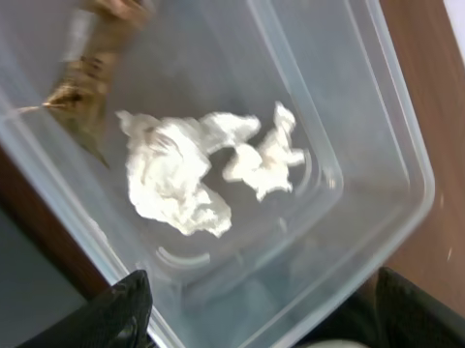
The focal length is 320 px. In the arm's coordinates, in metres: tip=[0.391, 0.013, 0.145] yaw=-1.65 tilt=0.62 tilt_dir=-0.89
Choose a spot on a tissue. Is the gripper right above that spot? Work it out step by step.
Tissue: pixel (187, 169)
Going straight down, the gripper lands at: (179, 221)
Error right in the image: about 0.003 m
Error up in the image: about 0.032 m
Image right, in the arm's axes = (cos(yaw), sin(yaw)) = (cos(-1.65), sin(-1.65)) = (-0.079, -0.997)
Image up, in the arm's axes = (-sin(yaw), cos(yaw)) = (0.997, -0.079)
Move = error right * image right + error up * image up = 0.003 * (-0.079, -0.997) + 0.032 * (0.997, -0.079) = (0.032, -0.006) m
New position = tip + move = (0.391, 0.013) + (0.032, -0.006) = (0.423, 0.007) m
Length of the move = sqrt(0.032^2 + (-0.006)^2) = 0.033 m
Lined up (within 0.02 m)? 0.033 >= 0.02, so no
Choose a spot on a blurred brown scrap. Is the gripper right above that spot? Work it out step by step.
Blurred brown scrap: pixel (85, 82)
Going straight down, the gripper lands at: (179, 221)
Error right in the image: about -0.051 m
Error up in the image: about 0.082 m
Image right, in the arm's axes = (cos(yaw), sin(yaw)) = (cos(-1.65), sin(-1.65)) = (-0.079, -0.997)
Image up, in the arm's axes = (-sin(yaw), cos(yaw)) = (0.997, -0.079)
Move = error right * image right + error up * image up = -0.051 * (-0.079, -0.997) + 0.082 * (0.997, -0.079) = (0.086, 0.044) m
New position = tip + move = (0.391, 0.013) + (0.086, 0.044) = (0.477, 0.057) m
Length of the move = sqrt(0.086^2 + 0.044^2) = 0.097 m
Lined up (within 0.02 m)? 0.097 >= 0.02, so no
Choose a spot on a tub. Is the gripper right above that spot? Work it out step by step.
Tub: pixel (380, 145)
Going straight down, the gripper lands at: (179, 221)
Error right in the image: about 0.134 m
Error up in the image: about 0.049 m
Image right, in the arm's axes = (cos(yaw), sin(yaw)) = (cos(-1.65), sin(-1.65)) = (-0.079, -0.997)
Image up, in the arm's axes = (-sin(yaw), cos(yaw)) = (0.997, -0.079)
Move = error right * image right + error up * image up = 0.134 * (-0.079, -0.997) + 0.049 * (0.997, -0.079) = (0.038, -0.137) m
New position = tip + move = (0.391, 0.013) + (0.038, -0.137) = (0.429, -0.124) m
Length of the move = sqrt(0.038^2 + (-0.137)^2) = 0.142 m
Lined up (within 0.02 m)? 0.142 >= 0.02, so no
